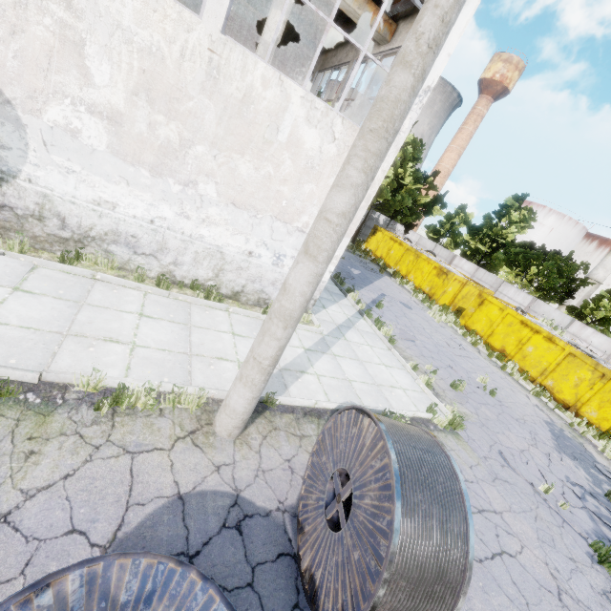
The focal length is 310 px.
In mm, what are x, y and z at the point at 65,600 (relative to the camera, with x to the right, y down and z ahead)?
(-1612, 1983, 2051)

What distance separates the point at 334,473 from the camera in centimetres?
376

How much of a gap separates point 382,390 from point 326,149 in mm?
6328

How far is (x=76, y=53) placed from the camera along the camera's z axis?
5309 mm

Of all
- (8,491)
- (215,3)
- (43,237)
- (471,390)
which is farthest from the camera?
(471,390)

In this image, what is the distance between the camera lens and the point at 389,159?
801 cm

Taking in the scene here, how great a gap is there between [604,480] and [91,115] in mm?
16755

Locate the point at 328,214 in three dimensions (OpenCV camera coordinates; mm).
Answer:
(265, -1032, 3457)

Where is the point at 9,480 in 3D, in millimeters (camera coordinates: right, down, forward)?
(-3045, 1800, 3139)

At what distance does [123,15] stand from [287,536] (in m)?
8.55

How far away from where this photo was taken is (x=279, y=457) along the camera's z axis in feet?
16.0

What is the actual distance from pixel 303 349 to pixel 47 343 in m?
5.26

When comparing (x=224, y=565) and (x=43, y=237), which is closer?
(x=224, y=565)

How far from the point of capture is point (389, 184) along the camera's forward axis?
80.9 ft

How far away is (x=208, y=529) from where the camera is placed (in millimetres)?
3584

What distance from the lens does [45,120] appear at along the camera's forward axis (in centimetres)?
562

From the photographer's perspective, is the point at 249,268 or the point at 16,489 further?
the point at 249,268

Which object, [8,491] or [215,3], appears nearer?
[8,491]

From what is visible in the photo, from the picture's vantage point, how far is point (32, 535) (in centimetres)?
288

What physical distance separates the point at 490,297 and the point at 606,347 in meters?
8.26

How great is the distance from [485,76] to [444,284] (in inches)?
2806

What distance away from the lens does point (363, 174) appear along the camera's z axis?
3268 mm

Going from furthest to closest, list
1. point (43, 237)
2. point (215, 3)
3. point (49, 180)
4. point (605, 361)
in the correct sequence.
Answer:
1. point (605, 361)
2. point (43, 237)
3. point (49, 180)
4. point (215, 3)
